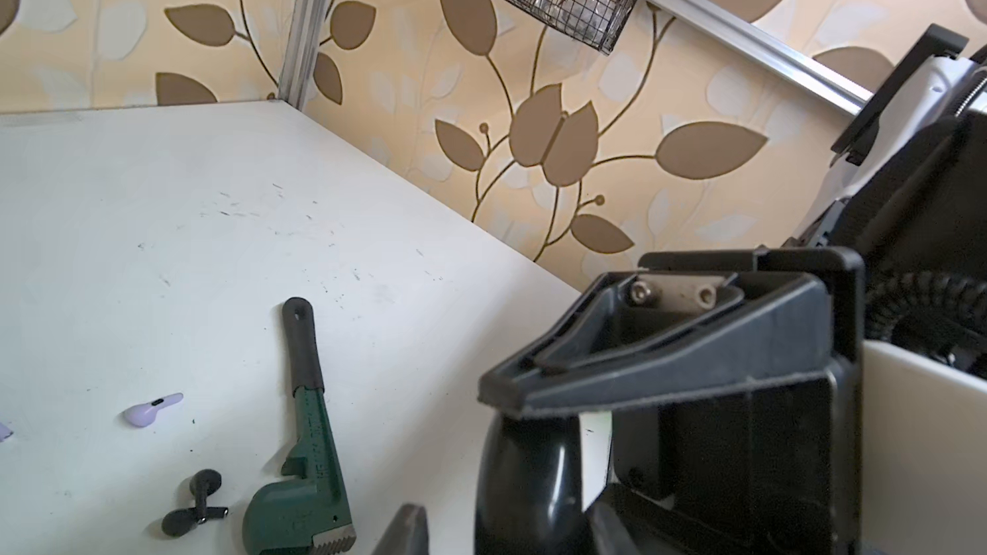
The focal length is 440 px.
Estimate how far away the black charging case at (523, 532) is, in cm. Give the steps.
Physical size ≈ 2.0 cm
Opposite edges: (474, 531), (580, 534)
Size in the image = √((580 - 474)² + (534 - 531)²) = 106 px
Depth = focal length × physical size / size in the image = 440 × 2.0 / 106 = 8.3 cm
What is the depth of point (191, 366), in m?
0.336
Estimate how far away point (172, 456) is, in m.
0.284
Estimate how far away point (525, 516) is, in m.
0.082
